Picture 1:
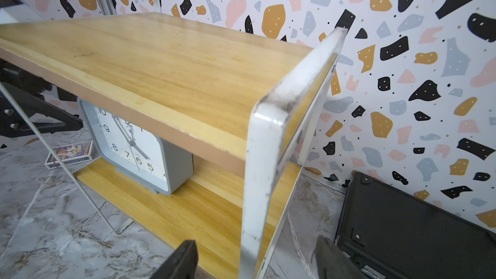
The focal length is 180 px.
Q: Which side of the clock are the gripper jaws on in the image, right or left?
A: right
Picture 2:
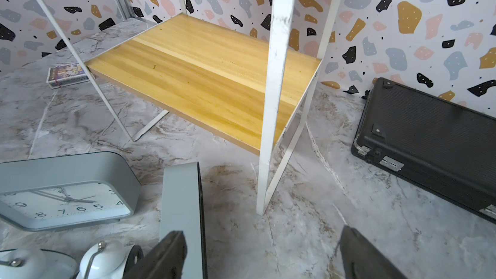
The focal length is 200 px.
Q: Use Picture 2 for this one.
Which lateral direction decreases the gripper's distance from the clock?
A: left
